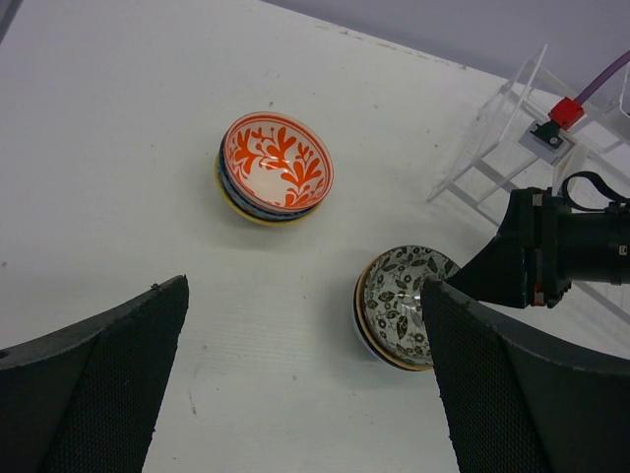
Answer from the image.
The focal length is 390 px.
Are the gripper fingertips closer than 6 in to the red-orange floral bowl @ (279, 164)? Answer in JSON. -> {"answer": false}
